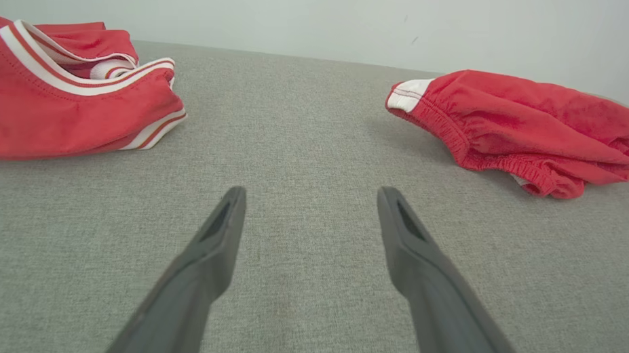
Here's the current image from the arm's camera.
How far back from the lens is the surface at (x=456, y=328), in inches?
around 2.5 in
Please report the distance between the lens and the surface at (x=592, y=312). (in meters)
around 0.233 m
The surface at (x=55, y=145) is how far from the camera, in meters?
around 0.204 m
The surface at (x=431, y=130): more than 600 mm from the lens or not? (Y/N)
N
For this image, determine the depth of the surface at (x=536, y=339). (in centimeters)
around 21.2 cm
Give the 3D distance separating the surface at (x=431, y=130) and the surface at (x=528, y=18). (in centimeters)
around 56.6 cm
